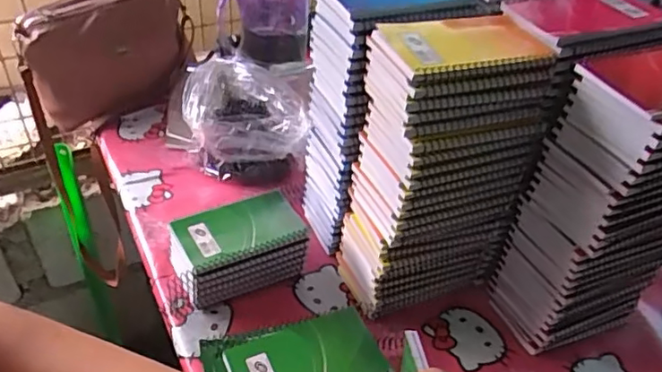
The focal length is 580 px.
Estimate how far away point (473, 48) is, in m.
0.472
